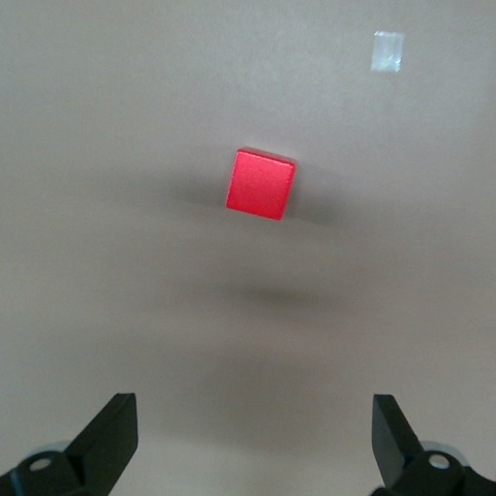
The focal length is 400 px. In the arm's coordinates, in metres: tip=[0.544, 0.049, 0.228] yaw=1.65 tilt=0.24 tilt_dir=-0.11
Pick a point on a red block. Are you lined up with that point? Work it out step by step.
Red block: pixel (262, 176)
Where the gripper would land: (280, 239)
Gap right in the image ~ -0.011 m
Gap up in the image ~ 0.066 m
Image right, in the arm's axes = (cos(yaw), sin(yaw)) = (cos(1.65), sin(1.65)) = (-0.079, 0.997)
Image up, in the arm's axes = (-sin(yaw), cos(yaw)) = (-0.997, -0.079)
Move = gap right * image right + gap up * image up = -0.011 * (-0.079, 0.997) + 0.066 * (-0.997, -0.079) = (-0.065, -0.016) m
Goal = tip + move = (0.544, 0.049) + (-0.065, -0.016) = (0.479, 0.033) m
Length of the move = sqrt((-0.065)**2 + (-0.016)**2) = 0.067 m
Lined up (within 0.02 m)? 0.067 >= 0.02, so no
